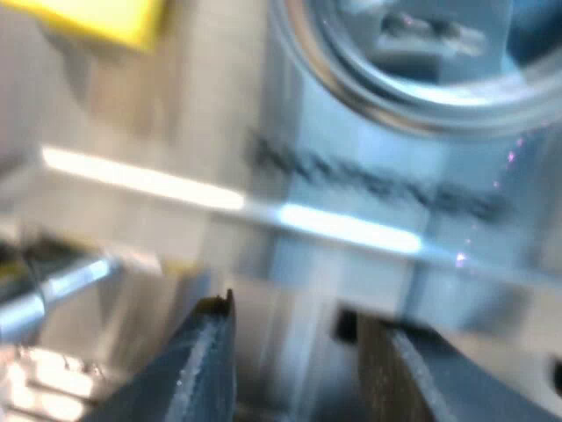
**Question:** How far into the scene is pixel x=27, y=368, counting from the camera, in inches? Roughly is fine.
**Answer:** 11

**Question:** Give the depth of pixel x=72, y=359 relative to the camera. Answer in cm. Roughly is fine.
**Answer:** 28

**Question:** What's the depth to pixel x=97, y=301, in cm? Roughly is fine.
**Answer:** 26

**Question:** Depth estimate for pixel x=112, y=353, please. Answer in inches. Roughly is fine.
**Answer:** 11

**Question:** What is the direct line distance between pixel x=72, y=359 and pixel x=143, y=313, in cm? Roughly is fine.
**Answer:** 5

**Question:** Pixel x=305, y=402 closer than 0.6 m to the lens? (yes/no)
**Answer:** Yes

